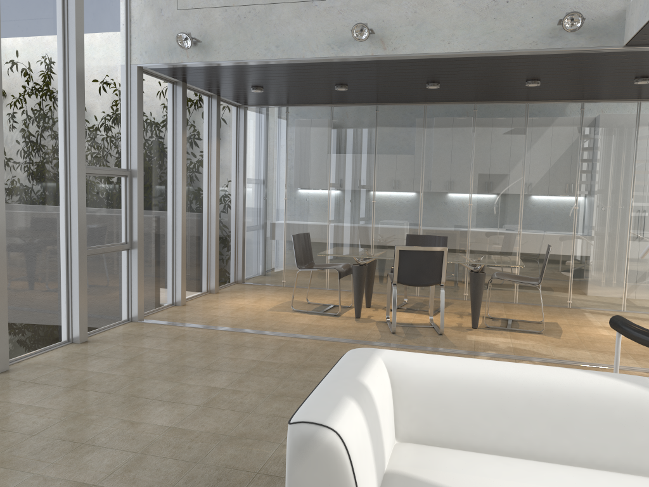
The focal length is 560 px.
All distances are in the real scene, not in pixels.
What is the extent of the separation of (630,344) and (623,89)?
2874 mm

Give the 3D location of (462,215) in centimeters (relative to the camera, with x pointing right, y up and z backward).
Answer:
(190, 38, -770)

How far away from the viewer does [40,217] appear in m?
4.77

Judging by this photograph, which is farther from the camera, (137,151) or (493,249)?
(493,249)

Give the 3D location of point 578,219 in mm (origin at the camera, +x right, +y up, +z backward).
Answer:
(3310, 317, -7310)

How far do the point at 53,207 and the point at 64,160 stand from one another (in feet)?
1.43

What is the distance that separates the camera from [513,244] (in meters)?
7.59

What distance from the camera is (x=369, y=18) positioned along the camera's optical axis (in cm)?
512

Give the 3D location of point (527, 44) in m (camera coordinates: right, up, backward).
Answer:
(1.73, 1.70, -4.78)

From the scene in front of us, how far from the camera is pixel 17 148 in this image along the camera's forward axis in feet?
14.7

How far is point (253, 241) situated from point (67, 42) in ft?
13.9

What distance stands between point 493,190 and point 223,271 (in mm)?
3992

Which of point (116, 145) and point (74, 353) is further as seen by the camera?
point (116, 145)

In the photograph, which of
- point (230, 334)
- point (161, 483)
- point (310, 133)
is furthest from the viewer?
point (310, 133)

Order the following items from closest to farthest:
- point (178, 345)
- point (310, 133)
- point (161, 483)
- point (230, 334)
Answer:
1. point (161, 483)
2. point (178, 345)
3. point (230, 334)
4. point (310, 133)

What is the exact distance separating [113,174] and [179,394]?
8.78 ft

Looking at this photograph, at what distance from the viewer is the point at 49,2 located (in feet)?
15.5

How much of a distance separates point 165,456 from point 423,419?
4.85 ft

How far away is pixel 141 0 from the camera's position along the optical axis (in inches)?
225

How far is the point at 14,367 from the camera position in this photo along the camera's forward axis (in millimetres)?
4441

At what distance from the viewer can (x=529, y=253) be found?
7.54 metres

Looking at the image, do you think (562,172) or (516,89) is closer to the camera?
(516,89)

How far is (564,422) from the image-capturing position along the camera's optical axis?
2.28 meters
